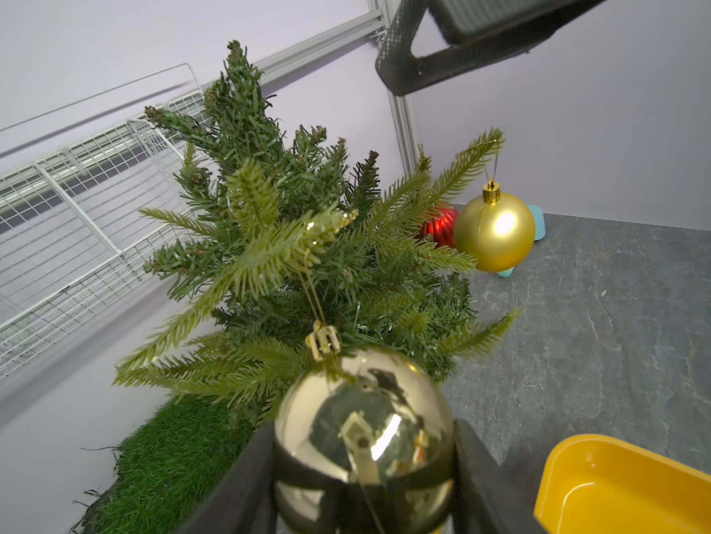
**Seen from my wrist camera, is the shiny bauble at pixel column 363, row 418 above or below my line, and how far?
A. down 2.5cm
B. up 2.5cm**
B

